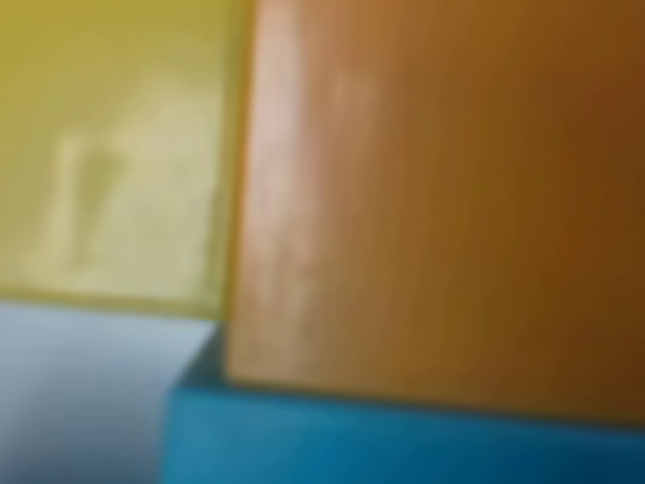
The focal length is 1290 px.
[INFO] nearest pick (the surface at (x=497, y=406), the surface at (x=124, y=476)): the surface at (x=497, y=406)
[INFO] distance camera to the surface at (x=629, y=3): 9 centimeters
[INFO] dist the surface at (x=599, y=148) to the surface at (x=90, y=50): 3 centimeters
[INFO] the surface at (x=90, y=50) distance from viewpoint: 9 centimeters
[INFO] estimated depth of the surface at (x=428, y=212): 9 centimeters
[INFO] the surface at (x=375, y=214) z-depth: 9 centimeters
